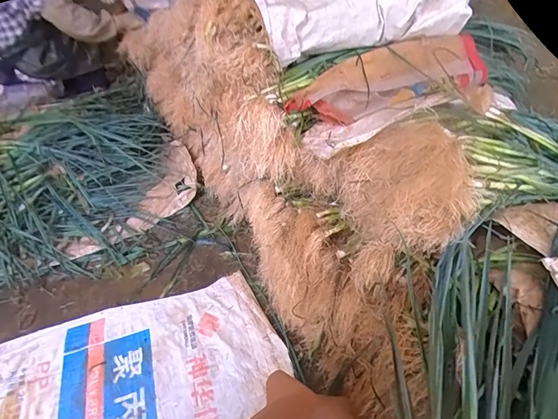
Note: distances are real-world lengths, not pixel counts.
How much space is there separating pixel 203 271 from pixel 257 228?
0.24 meters

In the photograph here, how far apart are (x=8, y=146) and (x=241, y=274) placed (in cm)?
88.8

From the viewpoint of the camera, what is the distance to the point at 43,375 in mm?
908

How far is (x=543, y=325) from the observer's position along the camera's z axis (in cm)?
51.7

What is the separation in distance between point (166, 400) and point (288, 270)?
16.23 inches

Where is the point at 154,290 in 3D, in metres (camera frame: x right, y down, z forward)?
(-0.367, 0.238, 1.093)

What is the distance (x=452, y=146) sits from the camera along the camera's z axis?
2.112 ft

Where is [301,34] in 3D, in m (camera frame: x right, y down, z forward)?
(0.050, -0.390, 0.828)

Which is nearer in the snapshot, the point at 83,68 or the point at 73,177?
the point at 73,177

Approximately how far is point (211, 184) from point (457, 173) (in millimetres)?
862

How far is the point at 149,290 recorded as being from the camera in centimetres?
109.7

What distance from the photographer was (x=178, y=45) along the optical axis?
3.803 feet

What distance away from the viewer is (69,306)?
1.05 m

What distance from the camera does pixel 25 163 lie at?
118.4cm

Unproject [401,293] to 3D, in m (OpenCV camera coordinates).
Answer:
(0.209, 0.143, 0.637)

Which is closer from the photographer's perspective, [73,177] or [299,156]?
[299,156]

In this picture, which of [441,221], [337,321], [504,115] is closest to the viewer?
[441,221]

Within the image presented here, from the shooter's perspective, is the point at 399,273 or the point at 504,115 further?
the point at 504,115

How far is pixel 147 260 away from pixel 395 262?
80.2cm

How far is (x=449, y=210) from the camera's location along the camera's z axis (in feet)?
2.01

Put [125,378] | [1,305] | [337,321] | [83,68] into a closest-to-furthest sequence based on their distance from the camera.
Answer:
1. [337,321]
2. [125,378]
3. [1,305]
4. [83,68]

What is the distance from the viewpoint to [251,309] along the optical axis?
998 mm

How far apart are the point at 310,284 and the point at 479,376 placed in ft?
1.16
